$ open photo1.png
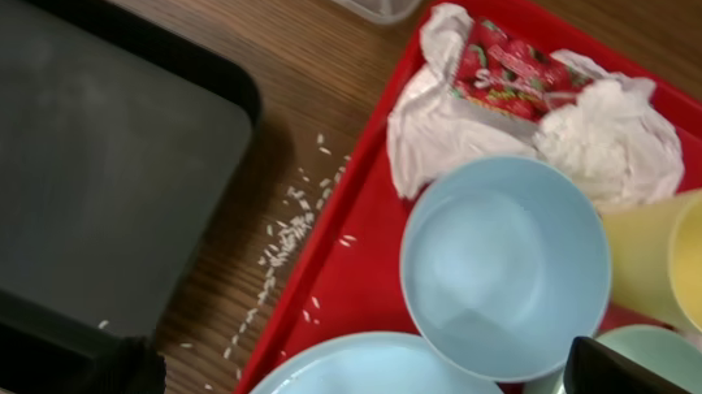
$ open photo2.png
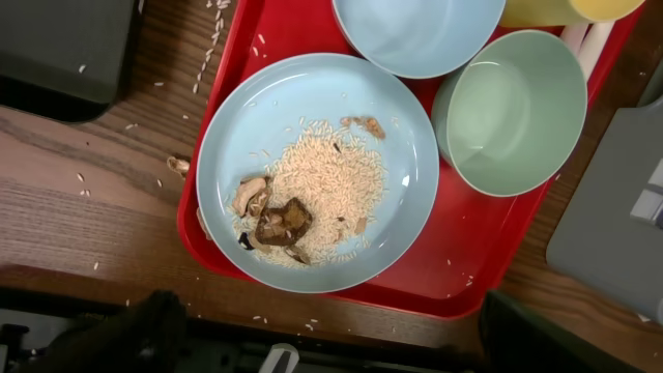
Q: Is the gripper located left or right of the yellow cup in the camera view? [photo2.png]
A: Left.
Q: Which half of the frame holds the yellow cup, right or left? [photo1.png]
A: Right.
